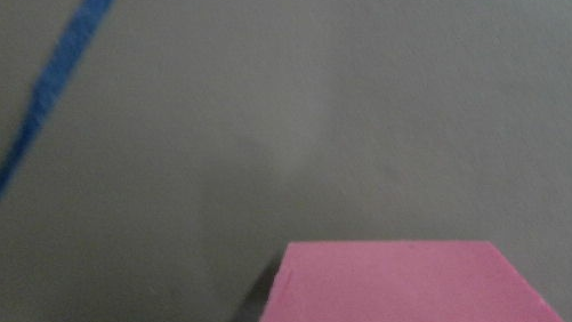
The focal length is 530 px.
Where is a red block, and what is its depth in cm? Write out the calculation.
Location: (413, 318)
Endpoints: (262, 312), (555, 312)
Size in the image = 555 - 262 = 293 px
Actual size ≈ 6.6 cm
Depth = focal length * actual size / size in the image = 530 * 6.6 / 293 = 11.9 cm
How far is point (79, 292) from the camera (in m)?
0.20
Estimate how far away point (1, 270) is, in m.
0.20
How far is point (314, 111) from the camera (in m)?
0.20
